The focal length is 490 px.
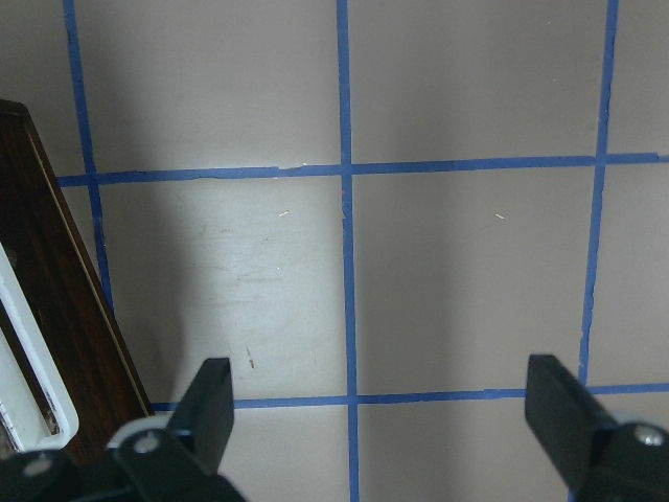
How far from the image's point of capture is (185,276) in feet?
1.548

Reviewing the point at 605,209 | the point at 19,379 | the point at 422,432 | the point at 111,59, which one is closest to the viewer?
the point at 19,379

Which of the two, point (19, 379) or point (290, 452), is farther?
point (290, 452)

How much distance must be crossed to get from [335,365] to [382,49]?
0.303 meters

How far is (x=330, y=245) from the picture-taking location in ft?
1.531

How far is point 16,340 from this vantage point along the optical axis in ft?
1.069

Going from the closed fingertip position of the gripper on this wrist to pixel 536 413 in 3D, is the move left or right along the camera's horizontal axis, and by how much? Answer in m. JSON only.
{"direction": "right", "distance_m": 0.043}

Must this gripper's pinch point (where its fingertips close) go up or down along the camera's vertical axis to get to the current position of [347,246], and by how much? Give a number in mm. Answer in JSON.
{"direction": "up", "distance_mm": 42}

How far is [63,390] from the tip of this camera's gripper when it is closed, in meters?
0.270

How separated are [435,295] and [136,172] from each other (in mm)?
305

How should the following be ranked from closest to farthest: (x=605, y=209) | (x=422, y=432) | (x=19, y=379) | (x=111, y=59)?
(x=19, y=379) → (x=111, y=59) → (x=605, y=209) → (x=422, y=432)

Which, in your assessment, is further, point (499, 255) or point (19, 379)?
point (499, 255)

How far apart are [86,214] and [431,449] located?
1.370 ft

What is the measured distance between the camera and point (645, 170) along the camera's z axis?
454mm

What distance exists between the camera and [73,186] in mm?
451

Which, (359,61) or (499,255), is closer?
(359,61)

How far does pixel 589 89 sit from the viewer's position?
437mm

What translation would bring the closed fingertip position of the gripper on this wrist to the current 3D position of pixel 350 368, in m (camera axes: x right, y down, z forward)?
(-0.003, 0.082, 0.336)

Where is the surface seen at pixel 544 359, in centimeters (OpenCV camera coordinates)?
(5.6, 3.1, 13.7)

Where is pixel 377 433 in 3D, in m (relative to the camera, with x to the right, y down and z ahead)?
(0.037, 0.193, 0.511)

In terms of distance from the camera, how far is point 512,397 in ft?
1.654

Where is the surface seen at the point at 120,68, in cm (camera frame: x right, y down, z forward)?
(-19.6, -16.0, 43.0)

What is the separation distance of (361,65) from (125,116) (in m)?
0.216

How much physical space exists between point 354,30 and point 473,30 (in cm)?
10.3

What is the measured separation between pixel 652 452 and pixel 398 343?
1.314 ft

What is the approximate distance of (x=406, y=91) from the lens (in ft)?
1.432

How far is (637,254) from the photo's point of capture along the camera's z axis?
1.548ft
